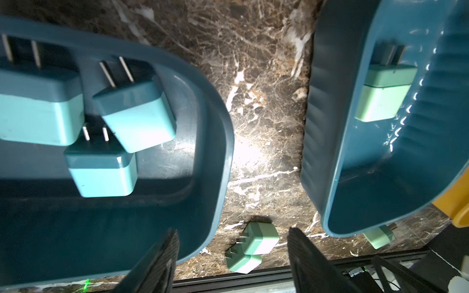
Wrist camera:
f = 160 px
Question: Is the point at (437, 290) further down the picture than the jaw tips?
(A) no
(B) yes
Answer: (B)

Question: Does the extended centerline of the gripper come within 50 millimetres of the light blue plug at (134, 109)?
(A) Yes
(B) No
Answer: (B)

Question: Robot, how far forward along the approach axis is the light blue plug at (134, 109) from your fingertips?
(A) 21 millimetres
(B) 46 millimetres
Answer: (B)

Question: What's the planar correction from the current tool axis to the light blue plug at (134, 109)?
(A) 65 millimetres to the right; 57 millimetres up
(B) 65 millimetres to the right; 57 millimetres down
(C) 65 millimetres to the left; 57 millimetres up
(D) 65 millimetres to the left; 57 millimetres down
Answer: (C)

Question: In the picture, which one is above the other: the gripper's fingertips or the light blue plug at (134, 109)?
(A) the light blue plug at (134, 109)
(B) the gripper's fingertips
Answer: (A)

